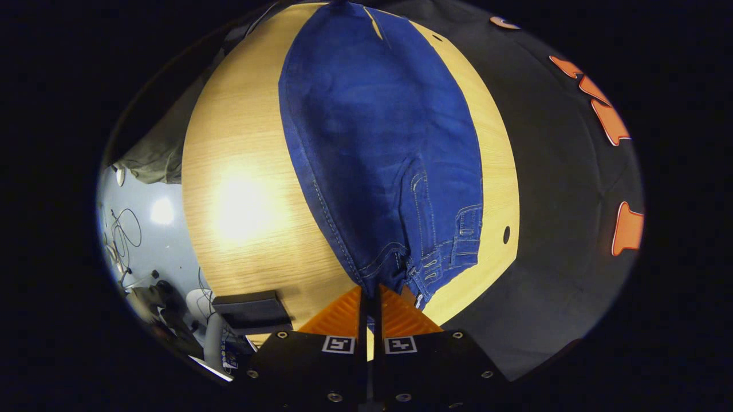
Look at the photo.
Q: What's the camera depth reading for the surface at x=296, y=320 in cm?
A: Roughly 15.4 cm from the viewpoint.
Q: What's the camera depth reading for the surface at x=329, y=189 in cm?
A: Roughly 15.6 cm from the viewpoint.
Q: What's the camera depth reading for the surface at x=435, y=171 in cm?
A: Roughly 22.0 cm from the viewpoint.
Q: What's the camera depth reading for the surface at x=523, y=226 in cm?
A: Roughly 44.4 cm from the viewpoint.
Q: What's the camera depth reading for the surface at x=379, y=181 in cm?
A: Roughly 18.1 cm from the viewpoint.
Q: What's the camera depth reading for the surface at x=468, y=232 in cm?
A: Roughly 25.7 cm from the viewpoint.
